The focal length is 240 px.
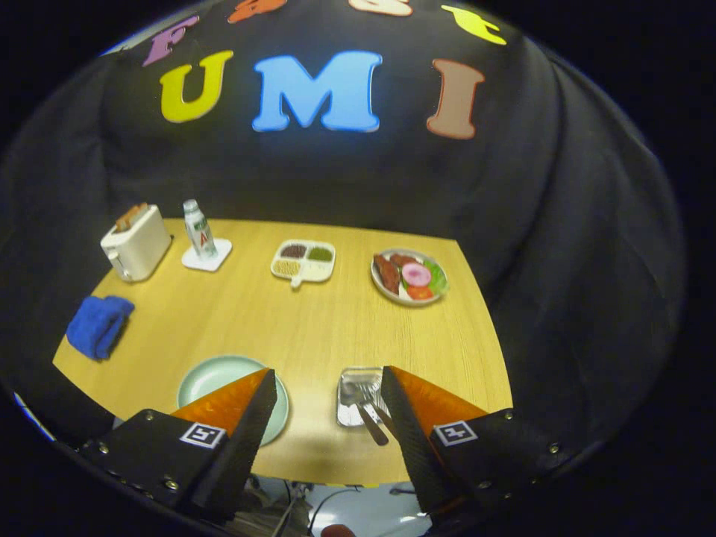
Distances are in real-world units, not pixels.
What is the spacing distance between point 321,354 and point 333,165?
22.07 inches

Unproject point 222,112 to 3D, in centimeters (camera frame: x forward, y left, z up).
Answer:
(49.5, 37.3, 54.2)

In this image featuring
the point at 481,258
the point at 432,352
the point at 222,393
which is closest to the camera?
the point at 222,393

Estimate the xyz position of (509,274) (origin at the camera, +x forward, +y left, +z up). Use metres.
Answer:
(0.804, -0.582, -0.020)

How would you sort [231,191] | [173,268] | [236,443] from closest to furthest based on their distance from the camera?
[236,443] < [173,268] < [231,191]

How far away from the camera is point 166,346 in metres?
0.373

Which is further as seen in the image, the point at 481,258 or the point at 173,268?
the point at 481,258

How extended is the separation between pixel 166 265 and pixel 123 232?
18.8cm

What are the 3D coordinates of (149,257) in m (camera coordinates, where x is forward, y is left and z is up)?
(0.503, 0.580, 0.044)

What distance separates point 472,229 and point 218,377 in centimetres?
83.7

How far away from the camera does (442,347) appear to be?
46.8cm

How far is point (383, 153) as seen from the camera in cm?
60.2

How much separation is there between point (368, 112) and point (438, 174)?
0.277m

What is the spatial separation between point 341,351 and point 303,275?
0.237m

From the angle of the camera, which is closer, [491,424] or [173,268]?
[491,424]

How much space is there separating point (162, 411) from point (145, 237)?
52.2 centimetres

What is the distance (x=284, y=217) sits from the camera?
2.506 feet

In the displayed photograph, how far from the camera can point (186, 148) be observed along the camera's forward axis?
0.565 metres

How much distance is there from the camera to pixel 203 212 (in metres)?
0.749

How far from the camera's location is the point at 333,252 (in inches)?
26.20

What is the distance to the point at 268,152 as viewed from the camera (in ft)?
1.979

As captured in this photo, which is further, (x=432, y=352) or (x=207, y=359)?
(x=432, y=352)

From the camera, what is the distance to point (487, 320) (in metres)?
0.538
